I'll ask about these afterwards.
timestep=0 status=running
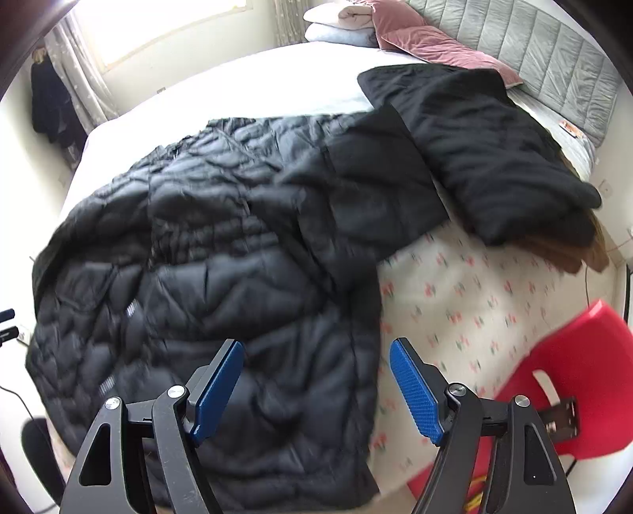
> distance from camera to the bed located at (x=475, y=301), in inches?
8.8
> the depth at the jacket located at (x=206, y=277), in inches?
9.0
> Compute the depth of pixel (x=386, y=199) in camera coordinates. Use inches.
9.1
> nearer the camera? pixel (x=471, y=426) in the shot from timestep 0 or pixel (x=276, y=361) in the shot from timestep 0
pixel (x=471, y=426) in the shot from timestep 0
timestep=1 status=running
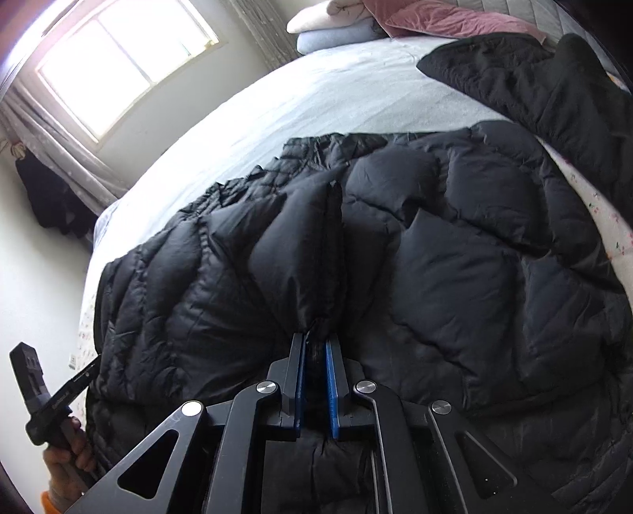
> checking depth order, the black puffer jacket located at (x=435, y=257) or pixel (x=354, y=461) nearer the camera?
pixel (x=354, y=461)
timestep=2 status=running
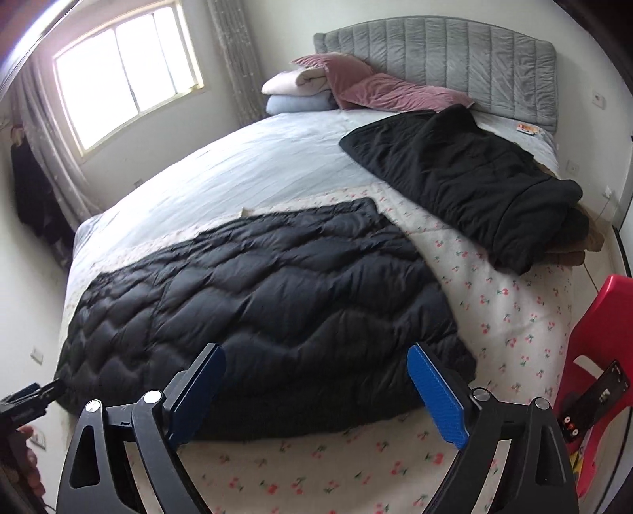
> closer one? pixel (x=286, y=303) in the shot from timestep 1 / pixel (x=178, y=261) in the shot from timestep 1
pixel (x=286, y=303) in the shot from timestep 1
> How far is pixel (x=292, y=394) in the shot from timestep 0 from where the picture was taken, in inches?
7.1
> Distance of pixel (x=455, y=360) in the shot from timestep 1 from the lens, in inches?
3.5
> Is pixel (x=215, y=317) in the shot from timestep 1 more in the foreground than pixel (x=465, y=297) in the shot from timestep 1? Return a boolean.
false
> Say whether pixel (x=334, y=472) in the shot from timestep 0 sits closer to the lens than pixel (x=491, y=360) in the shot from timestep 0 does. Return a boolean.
true
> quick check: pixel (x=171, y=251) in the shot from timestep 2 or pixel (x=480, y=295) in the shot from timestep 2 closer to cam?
pixel (x=480, y=295) in the shot from timestep 2
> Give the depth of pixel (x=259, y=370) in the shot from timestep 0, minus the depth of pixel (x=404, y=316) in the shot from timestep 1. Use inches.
3.0
